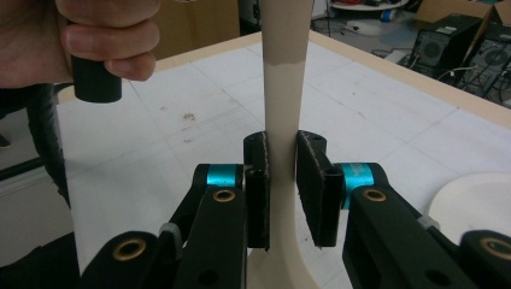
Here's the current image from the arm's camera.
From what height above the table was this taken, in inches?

9.0 inches

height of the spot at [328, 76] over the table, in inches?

0.0 inches

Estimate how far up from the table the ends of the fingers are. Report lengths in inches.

5.8 inches

